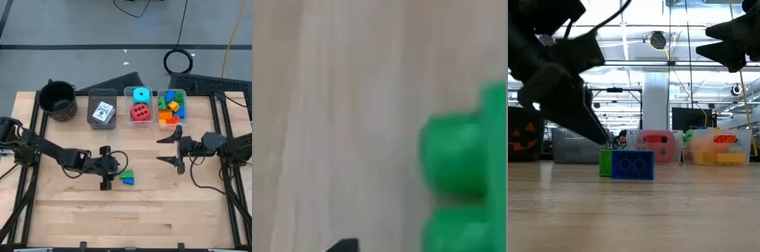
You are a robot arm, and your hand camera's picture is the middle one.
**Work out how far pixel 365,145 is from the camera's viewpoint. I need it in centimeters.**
18.1 centimeters

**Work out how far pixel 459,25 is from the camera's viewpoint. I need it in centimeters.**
20.0 centimeters

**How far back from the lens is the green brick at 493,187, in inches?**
5.2 inches

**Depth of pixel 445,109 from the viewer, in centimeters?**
18.2 centimeters

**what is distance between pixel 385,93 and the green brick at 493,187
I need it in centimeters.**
7.2 centimeters

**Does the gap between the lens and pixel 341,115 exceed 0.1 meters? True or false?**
True

